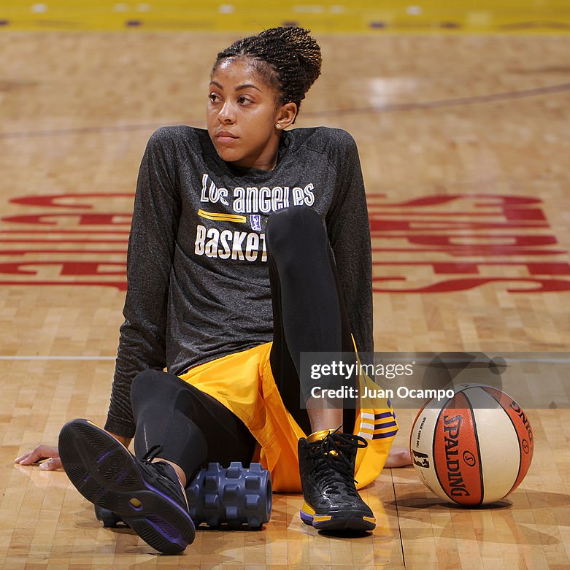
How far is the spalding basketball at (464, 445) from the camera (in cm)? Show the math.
Endpoints: (409, 445), (534, 445)
True size ≈ 27.2 cm
Size in the image = 534 - 409 = 125 px
Focal length ≈ 2480 px
Distance from the camera = focal length * true size / size in the image = 2480 * 27.2 / 125 = 539.6 cm
